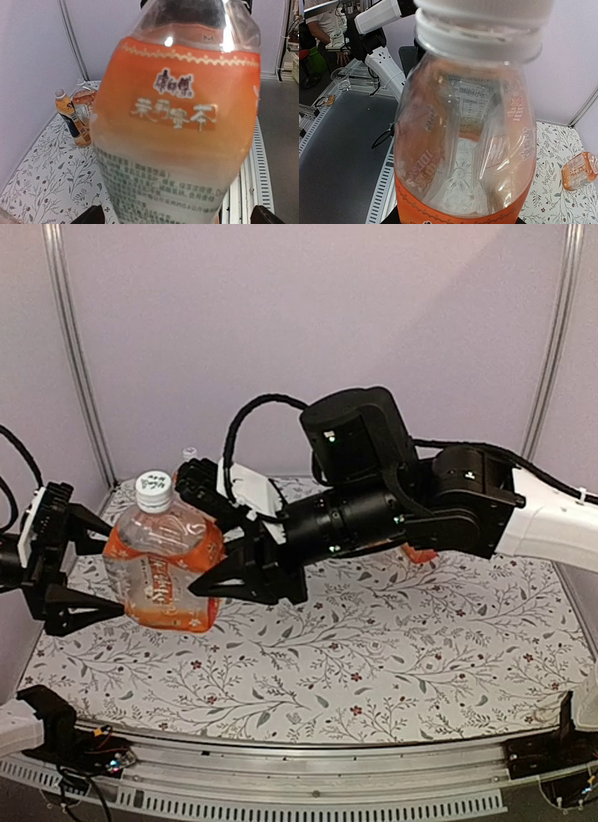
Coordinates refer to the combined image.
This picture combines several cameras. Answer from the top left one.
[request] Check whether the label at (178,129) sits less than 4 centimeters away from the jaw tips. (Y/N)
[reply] N
